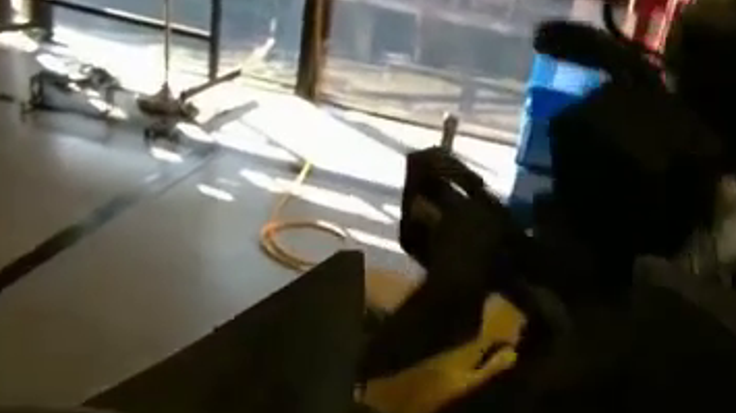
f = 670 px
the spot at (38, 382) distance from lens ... 1.39 m
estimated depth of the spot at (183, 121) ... 2.66 m
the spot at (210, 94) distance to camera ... 2.92 m
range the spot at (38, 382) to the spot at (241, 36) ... 2.01 m
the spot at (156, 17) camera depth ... 2.96 m
